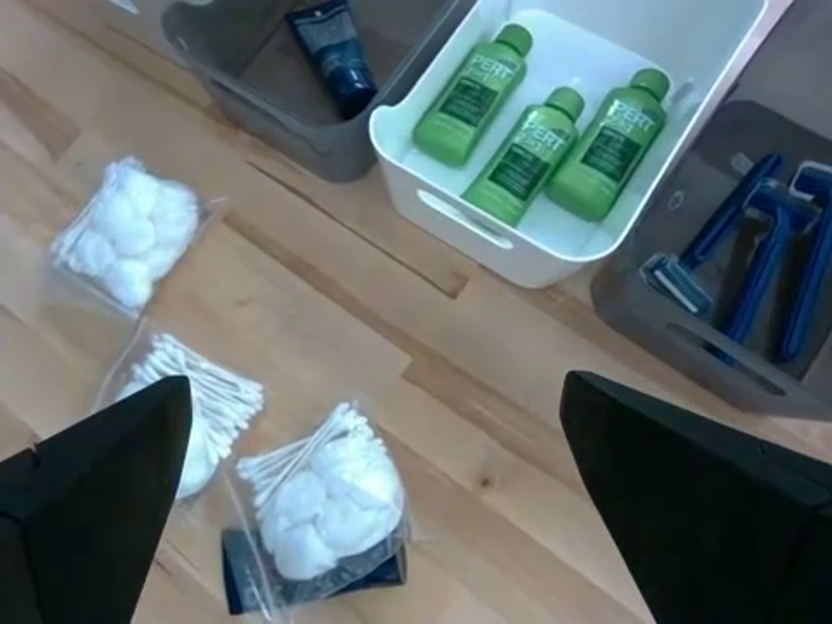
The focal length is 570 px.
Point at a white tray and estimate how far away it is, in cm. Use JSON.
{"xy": [574, 120], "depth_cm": 34.4}
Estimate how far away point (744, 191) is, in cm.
33.0
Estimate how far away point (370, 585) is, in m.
0.29
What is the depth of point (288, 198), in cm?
37.6
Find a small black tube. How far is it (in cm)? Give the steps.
Location: (331, 49)
Edges: (314, 68), (360, 45)
Span in pixels = √((360 − 314)² + (68 − 45)²) = 51 px
Physical span ≈ 3.4 cm
Depth = focal length × physical span ÷ span in pixels = 570 × 3.4 ÷ 51 = 38.0 cm
